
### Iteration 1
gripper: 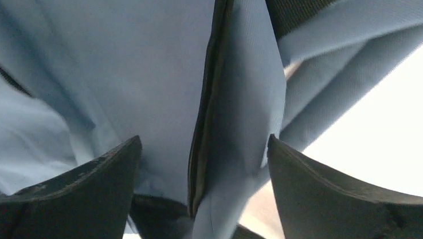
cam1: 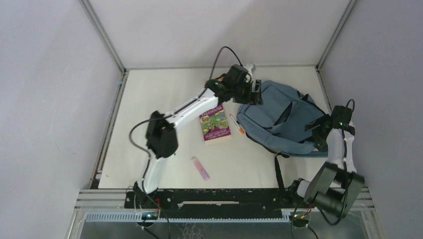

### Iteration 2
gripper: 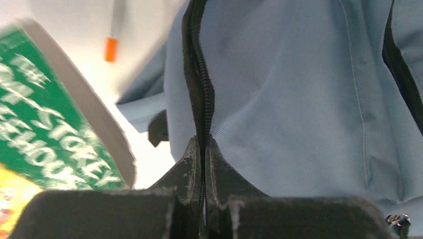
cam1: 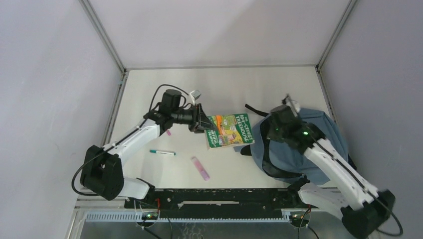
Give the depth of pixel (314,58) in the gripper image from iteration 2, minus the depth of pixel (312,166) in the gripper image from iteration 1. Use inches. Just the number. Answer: 4.7
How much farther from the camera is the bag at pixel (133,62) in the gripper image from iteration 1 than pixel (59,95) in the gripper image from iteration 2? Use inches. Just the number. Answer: 1.9
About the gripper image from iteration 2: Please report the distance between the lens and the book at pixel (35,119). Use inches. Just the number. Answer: 6.1
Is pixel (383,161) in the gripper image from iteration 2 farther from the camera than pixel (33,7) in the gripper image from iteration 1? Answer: yes
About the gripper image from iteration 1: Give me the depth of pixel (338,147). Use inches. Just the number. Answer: 8.3
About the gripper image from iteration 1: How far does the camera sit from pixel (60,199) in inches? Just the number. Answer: 2.7
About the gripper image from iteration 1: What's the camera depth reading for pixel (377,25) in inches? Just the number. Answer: 5.9
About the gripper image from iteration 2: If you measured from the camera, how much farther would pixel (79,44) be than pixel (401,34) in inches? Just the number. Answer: 4.9
